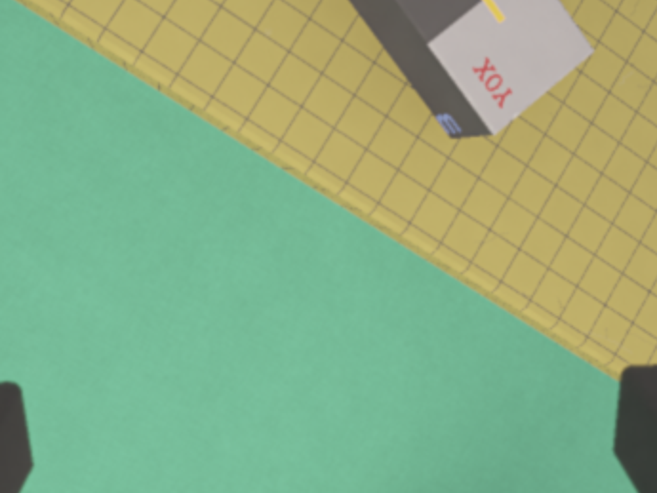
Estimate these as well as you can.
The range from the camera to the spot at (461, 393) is 0.92 m.
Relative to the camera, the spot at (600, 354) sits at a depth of 0.26 m.
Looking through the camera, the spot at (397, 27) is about 0.21 m away.
